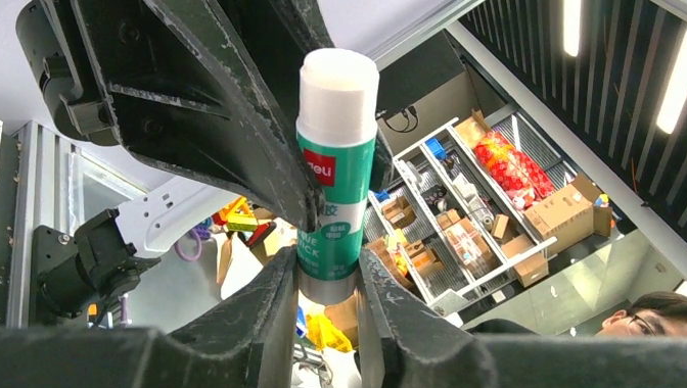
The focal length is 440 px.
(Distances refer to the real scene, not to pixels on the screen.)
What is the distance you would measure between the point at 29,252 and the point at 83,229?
112mm

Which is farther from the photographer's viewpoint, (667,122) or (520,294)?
(520,294)

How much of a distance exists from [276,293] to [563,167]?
14.702 feet

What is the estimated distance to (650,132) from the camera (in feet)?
11.487

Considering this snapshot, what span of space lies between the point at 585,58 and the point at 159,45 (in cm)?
426.4

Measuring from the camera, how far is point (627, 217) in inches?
152.69

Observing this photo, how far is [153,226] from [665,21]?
3474 mm

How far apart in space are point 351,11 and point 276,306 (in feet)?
2.598

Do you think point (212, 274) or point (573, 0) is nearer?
point (212, 274)

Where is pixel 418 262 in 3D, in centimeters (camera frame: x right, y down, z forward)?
(67.4, 62.4, 398.1)

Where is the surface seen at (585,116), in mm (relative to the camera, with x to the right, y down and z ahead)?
(2225, -711, 4094)

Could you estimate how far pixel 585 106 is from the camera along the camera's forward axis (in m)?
4.013

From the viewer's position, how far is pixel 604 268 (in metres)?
3.973

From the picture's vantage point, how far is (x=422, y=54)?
3.276 feet

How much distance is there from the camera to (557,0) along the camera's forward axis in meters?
3.623

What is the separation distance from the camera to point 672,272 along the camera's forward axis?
3.921 meters

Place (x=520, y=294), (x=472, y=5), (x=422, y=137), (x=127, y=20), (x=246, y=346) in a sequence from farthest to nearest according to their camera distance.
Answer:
(x=422, y=137)
(x=520, y=294)
(x=472, y=5)
(x=127, y=20)
(x=246, y=346)

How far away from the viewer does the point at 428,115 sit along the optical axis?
4.662m

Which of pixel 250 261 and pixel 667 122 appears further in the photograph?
pixel 667 122

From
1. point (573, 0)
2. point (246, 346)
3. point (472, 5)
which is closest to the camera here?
point (246, 346)

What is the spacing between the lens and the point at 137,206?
0.484 metres

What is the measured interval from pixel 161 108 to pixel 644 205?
4562 millimetres

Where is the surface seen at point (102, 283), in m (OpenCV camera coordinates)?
(-0.271, 0.101, 0.483)
